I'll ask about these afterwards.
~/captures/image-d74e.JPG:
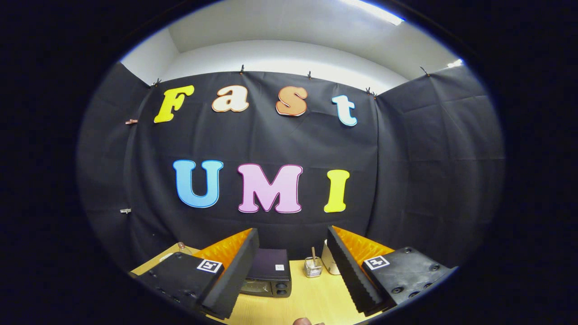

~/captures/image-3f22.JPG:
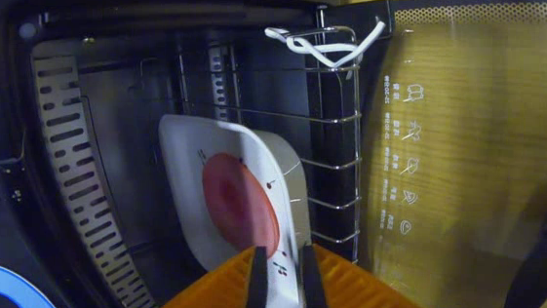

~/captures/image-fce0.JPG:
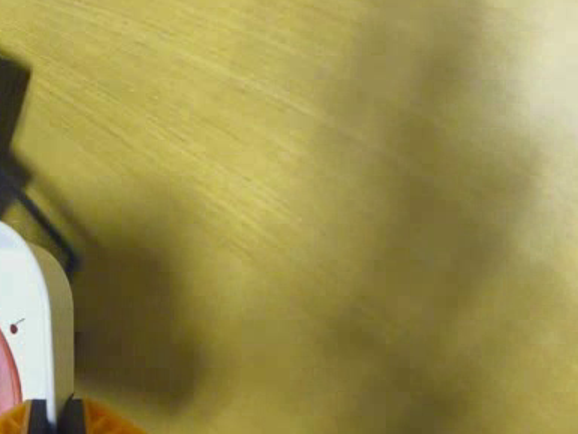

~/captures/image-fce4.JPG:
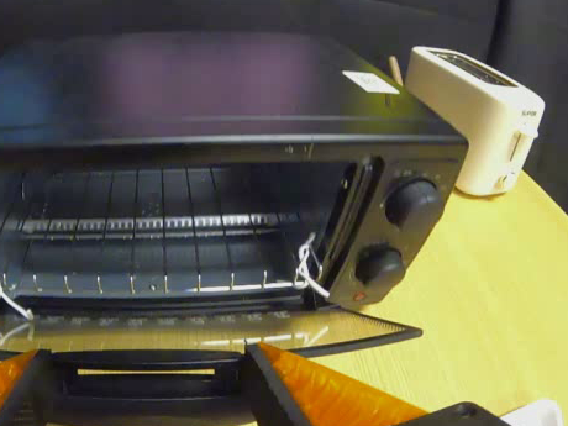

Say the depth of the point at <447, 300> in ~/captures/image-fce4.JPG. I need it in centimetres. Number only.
37.8
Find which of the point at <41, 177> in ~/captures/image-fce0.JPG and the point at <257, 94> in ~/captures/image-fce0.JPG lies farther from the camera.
point at <41, 177> in ~/captures/image-fce0.JPG
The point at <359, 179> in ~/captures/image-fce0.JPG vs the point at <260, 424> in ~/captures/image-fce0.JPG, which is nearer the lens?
point at <359, 179> in ~/captures/image-fce0.JPG
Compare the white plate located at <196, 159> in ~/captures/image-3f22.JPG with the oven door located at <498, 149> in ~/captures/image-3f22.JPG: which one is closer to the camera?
oven door
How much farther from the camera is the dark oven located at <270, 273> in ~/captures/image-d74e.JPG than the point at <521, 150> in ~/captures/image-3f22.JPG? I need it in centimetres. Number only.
23.4
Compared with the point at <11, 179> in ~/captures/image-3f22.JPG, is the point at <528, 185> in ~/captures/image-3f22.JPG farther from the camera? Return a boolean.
true
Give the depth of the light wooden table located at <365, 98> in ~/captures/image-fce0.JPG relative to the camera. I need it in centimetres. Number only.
22.7
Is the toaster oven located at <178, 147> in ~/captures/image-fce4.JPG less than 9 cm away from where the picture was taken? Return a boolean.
false
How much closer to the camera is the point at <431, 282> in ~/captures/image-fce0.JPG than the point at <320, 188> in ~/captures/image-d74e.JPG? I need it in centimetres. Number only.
61.9
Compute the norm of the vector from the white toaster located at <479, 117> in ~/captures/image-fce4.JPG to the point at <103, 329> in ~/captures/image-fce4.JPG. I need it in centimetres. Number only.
50.1
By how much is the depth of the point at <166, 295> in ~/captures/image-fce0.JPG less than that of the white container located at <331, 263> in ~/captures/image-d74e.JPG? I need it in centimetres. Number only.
25.6
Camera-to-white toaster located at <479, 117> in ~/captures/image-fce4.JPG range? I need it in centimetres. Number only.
47.4
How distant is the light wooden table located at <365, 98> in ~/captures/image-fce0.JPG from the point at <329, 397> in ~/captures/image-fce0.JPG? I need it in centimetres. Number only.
17.5
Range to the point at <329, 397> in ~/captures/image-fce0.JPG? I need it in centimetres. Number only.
26.0
